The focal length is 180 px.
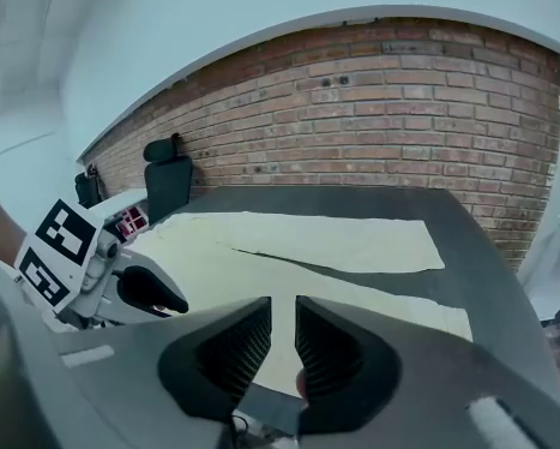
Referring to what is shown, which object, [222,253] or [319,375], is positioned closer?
[319,375]

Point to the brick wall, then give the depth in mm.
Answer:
(383, 108), 547 mm

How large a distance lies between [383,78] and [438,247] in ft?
2.010

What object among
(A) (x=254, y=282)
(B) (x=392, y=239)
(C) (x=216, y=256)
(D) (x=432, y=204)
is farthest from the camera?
(D) (x=432, y=204)

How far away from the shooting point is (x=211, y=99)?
800mm

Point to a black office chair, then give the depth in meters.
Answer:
(167,175), 1.027 meters

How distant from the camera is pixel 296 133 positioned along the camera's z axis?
2.419 feet

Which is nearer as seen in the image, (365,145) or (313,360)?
(313,360)

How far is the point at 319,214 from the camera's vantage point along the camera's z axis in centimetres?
57.8

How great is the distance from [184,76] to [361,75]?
87.5 centimetres

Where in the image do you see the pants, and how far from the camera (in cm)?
(297, 246), 44.8 cm

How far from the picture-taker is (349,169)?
0.725 metres

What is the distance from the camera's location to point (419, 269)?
310 mm

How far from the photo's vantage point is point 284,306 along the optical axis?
0.305 meters

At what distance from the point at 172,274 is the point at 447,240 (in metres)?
0.694

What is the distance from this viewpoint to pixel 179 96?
864 millimetres

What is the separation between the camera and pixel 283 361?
0.736 feet

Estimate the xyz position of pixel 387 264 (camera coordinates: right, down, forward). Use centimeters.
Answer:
(22.3, 8.7, 34.1)

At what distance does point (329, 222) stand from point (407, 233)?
216mm

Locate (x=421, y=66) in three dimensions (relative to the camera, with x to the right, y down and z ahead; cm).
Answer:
(51.2, -55.7, 40.3)
